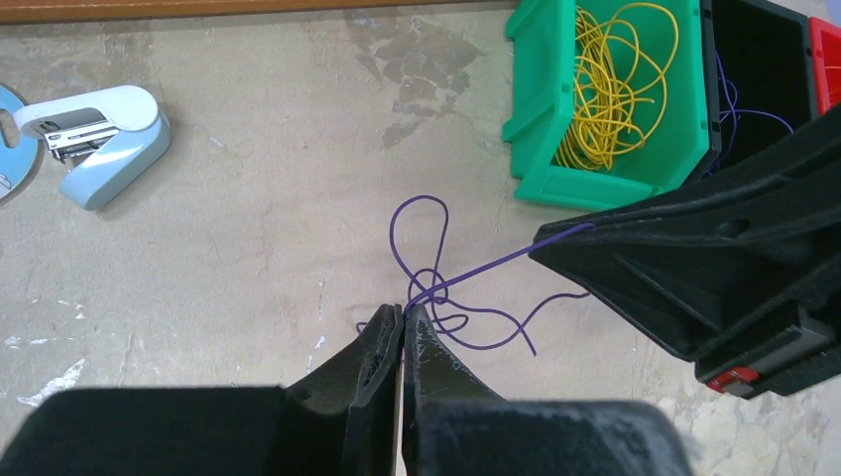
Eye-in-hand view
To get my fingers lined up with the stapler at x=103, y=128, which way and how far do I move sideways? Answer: 6.5 in to the left
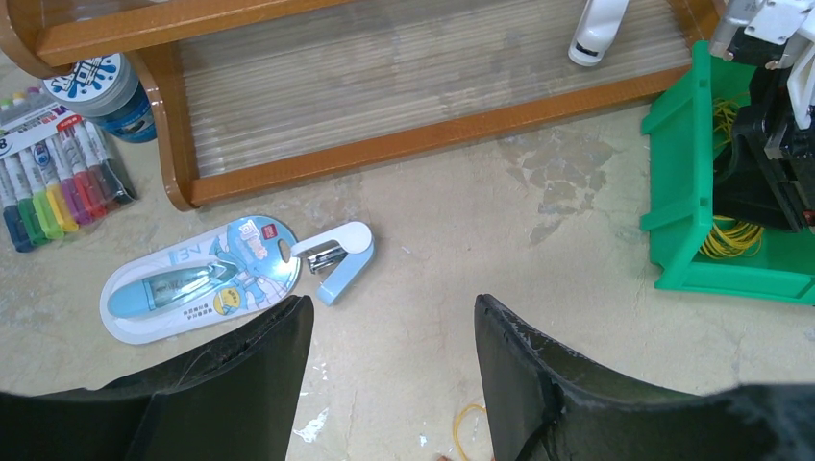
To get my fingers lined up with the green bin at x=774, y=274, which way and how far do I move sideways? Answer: 10.8 in to the right
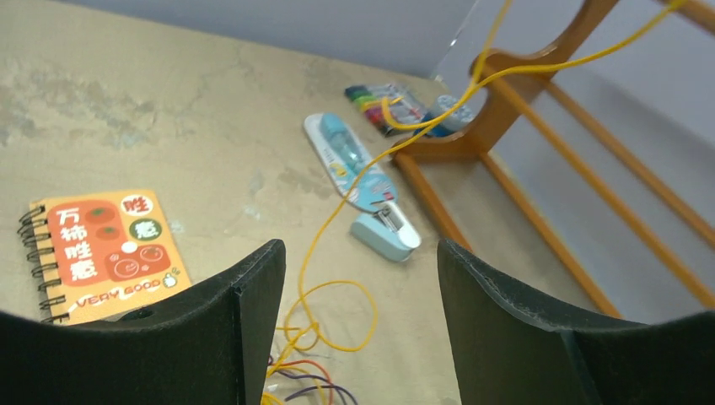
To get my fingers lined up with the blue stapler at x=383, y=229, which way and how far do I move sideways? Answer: 0.8 in to the right
